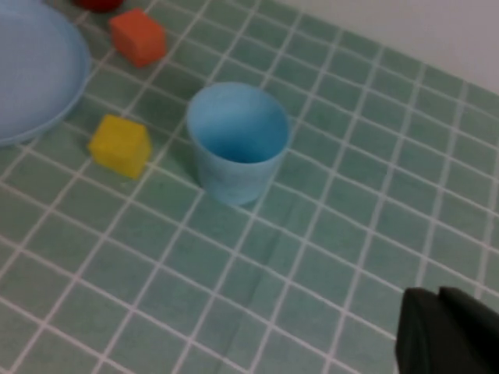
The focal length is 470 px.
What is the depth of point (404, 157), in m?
0.460
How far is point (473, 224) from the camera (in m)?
0.432
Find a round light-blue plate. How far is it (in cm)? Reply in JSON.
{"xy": [34, 75], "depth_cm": 43.5}
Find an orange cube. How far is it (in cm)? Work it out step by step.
Pixel: (138, 34)
Edge pixels: (115, 47), (163, 28)
Apparent span = √((163 − 115)² + (47 − 28)²) = 52 px
True span ≈ 5.2 cm
Distance from the camera = focal length × true span / apparent span = 470 × 5.2 / 52 = 47.0 cm
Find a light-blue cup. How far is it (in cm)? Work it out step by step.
Pixel: (238, 142)
Edge pixels: (227, 82), (256, 199)
Apparent span = √((256 − 227)² + (199 − 82)²) = 121 px
True span ≈ 10.1 cm
Distance from the camera = focal length × true span / apparent span = 470 × 10.1 / 121 = 39.2 cm
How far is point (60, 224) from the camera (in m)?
0.374
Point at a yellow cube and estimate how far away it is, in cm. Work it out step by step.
Pixel: (120, 146)
Edge pixels: (95, 131), (149, 158)
Apparent span = √((149 − 95)² + (158 − 131)²) = 60 px
True span ≈ 5.2 cm
Distance from the camera = focal length × true span / apparent span = 470 × 5.2 / 60 = 40.7 cm
